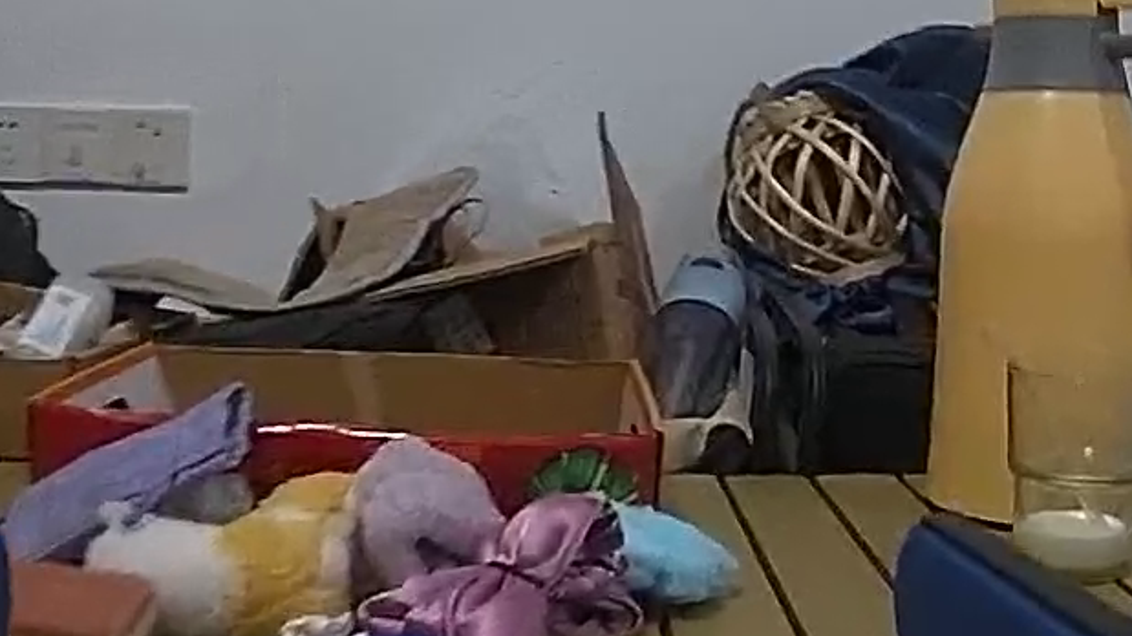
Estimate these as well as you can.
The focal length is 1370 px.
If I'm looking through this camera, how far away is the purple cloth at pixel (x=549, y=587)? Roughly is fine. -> 530 millimetres
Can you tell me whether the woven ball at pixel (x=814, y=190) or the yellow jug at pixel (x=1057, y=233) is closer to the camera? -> the yellow jug
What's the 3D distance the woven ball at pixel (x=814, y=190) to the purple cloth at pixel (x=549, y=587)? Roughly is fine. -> 817 millimetres
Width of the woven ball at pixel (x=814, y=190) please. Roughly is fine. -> 173 millimetres
